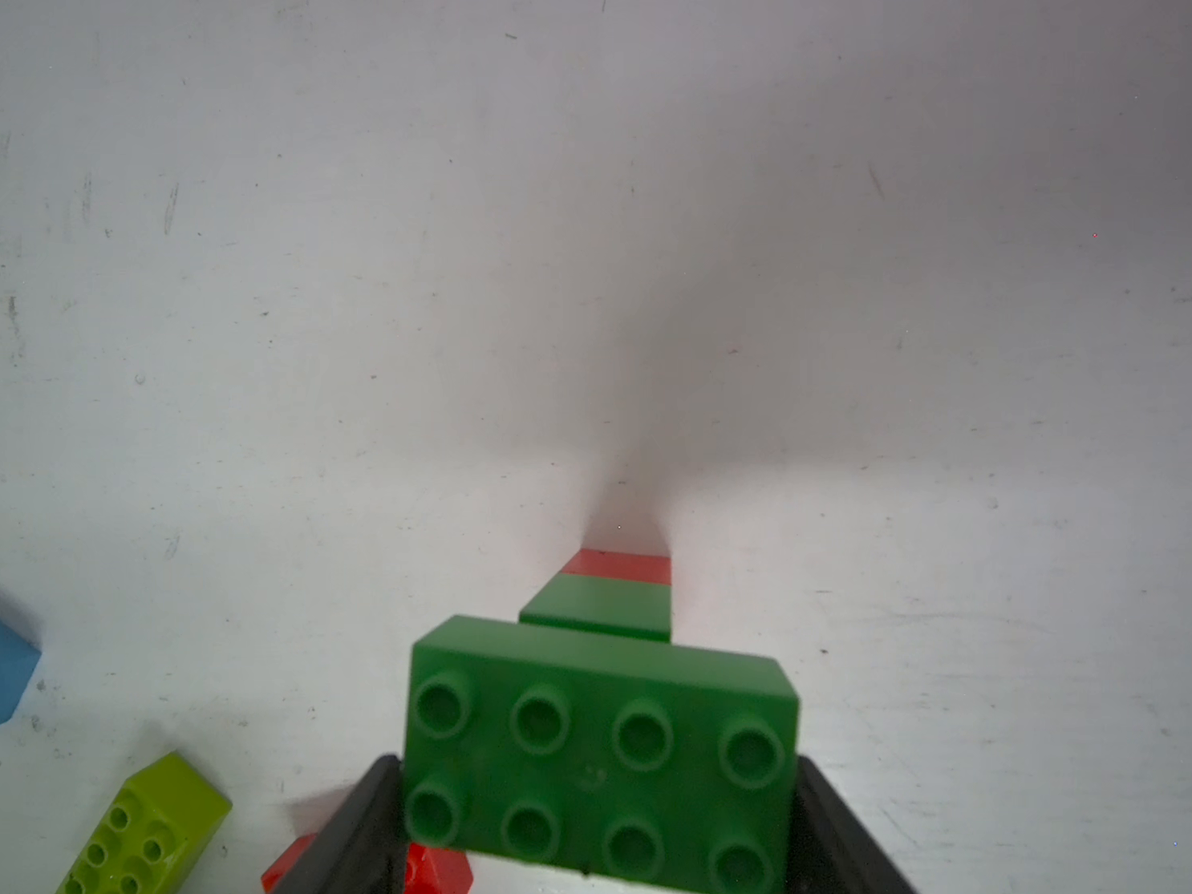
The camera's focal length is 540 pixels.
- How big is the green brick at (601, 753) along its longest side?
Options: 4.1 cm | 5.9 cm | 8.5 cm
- 5.9 cm
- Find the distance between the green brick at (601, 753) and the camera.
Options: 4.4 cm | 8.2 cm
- 8.2 cm
